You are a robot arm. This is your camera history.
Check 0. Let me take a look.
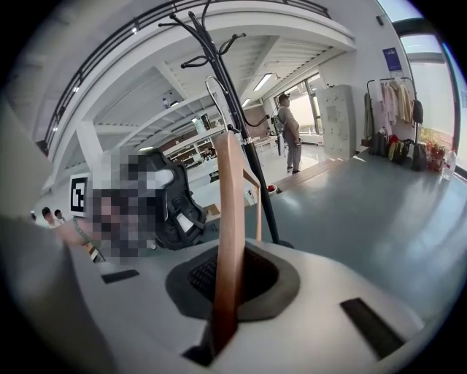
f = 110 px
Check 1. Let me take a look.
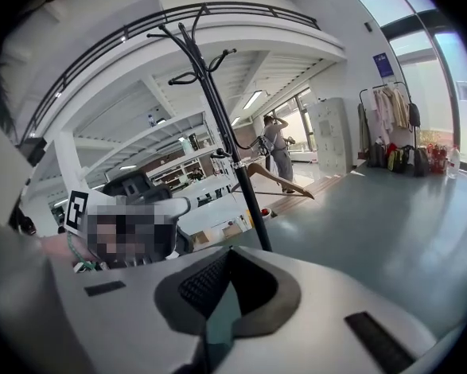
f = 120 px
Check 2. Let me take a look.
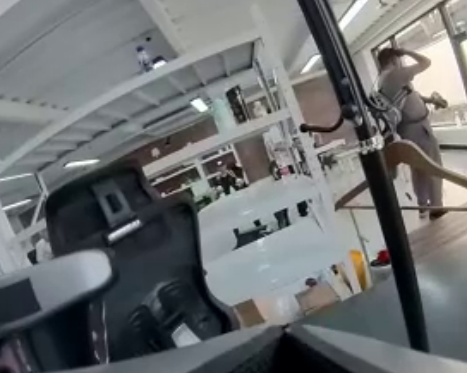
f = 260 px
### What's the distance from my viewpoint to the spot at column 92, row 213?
roughly 0.65 metres

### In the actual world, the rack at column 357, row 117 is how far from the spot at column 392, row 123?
roughly 2.11 metres

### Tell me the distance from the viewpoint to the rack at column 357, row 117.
roughly 0.42 metres

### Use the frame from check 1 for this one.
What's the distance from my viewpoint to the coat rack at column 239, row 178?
roughly 0.49 metres

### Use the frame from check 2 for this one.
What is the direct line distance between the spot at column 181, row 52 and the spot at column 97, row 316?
roughly 3.61 metres

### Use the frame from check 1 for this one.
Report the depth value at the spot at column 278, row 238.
roughly 1.28 metres

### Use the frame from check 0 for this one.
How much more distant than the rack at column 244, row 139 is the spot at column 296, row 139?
roughly 1.59 metres

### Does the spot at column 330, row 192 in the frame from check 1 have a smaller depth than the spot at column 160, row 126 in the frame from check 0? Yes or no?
no

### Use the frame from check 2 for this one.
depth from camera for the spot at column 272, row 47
roughly 1.21 metres

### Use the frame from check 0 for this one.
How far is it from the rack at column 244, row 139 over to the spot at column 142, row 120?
roughly 4.21 metres

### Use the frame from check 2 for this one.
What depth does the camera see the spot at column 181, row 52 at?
roughly 3.22 metres

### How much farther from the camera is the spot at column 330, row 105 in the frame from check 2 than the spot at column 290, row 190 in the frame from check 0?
3.89 metres

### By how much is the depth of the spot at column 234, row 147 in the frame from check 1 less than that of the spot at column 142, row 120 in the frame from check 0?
2.23 metres

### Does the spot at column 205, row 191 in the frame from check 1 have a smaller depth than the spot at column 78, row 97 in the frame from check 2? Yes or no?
yes

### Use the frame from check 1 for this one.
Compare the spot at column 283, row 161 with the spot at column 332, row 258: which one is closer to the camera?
the spot at column 332, row 258

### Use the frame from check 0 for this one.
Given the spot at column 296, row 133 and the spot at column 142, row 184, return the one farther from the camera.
the spot at column 296, row 133

